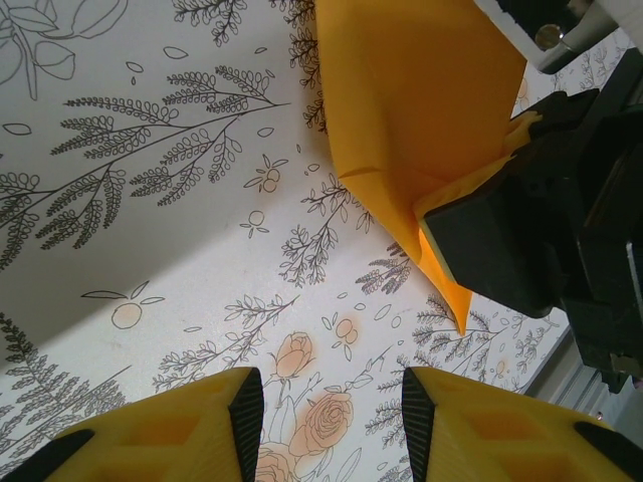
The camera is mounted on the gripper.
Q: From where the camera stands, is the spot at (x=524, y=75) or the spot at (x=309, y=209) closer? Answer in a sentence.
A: Of the spot at (x=524, y=75) and the spot at (x=309, y=209), the one in front from the camera's view is the spot at (x=309, y=209).
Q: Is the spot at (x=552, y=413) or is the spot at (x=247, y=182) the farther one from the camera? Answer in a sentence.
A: Comparing the spot at (x=552, y=413) with the spot at (x=247, y=182), the object at greater depth is the spot at (x=247, y=182).
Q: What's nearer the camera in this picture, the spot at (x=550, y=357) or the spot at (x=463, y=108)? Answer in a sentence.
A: Between the spot at (x=463, y=108) and the spot at (x=550, y=357), the nearer to the camera turns out to be the spot at (x=463, y=108).
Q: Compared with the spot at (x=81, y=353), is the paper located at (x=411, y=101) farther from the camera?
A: Yes
